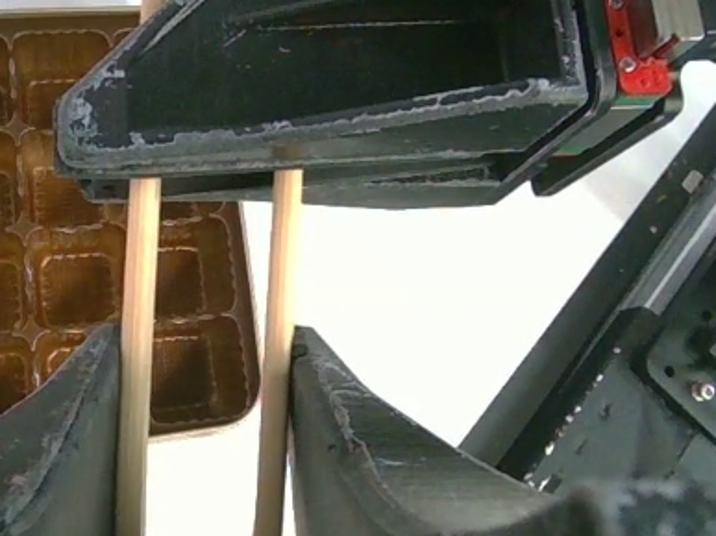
For this image, determine the depth of the point at (411, 411). Reply in plain English.
Answer:
Somewhere near 409 millimeters.
How far is the point at (215, 237) from me, looking through this camera? Reply in plain English.
Answer:
The depth is 336 millimeters.
how far away is the point at (308, 426) from the camera in this shot
Reply in plain English.
Answer:
I'd say 120 millimeters.
What is the true 3D distance from the point at (308, 426) to the point at (544, 61)? Reply in plain English.
Answer:
Roughly 66 millimeters in a straight line.
